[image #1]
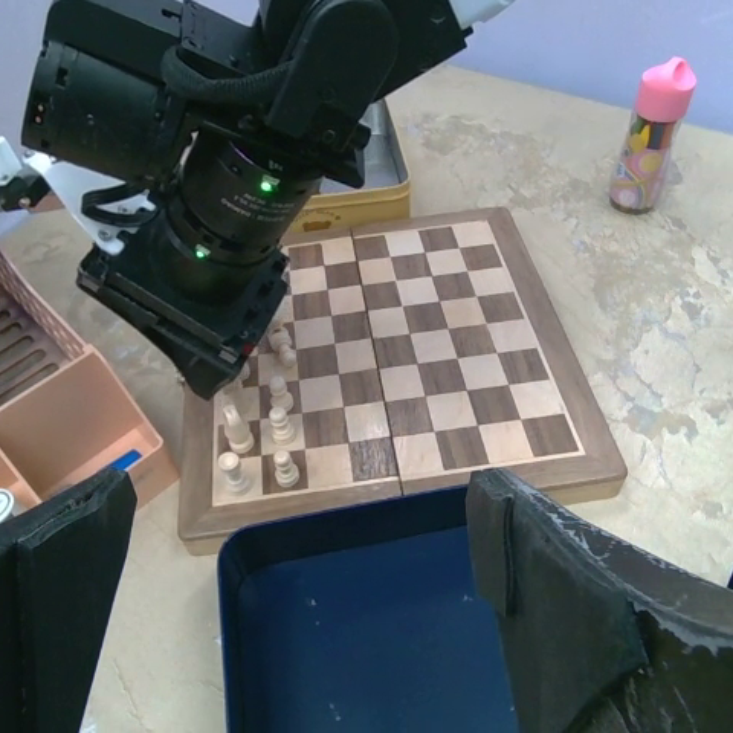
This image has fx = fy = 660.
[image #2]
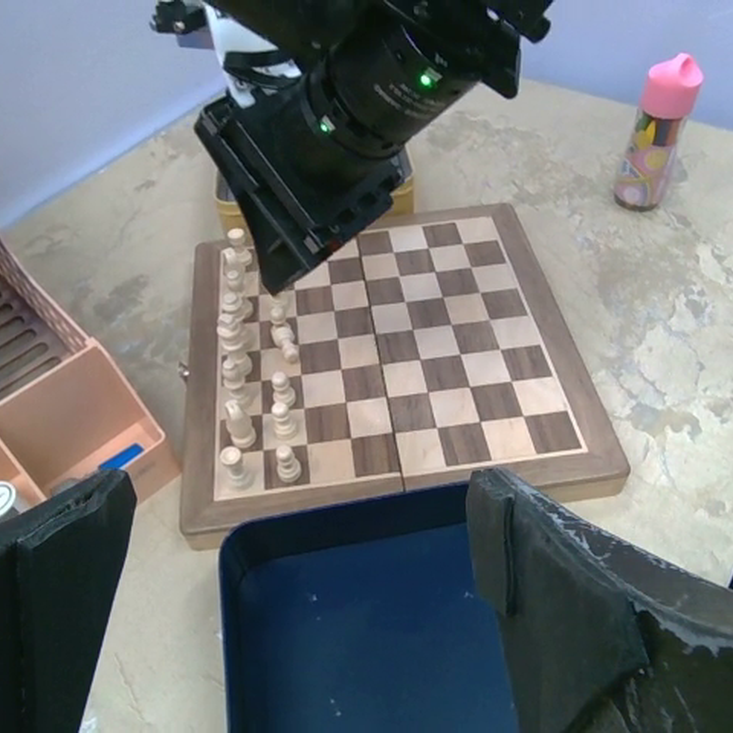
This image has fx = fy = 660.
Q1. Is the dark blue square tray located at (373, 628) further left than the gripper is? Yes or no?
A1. no

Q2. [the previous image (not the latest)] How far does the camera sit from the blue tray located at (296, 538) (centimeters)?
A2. roughly 39.4 cm

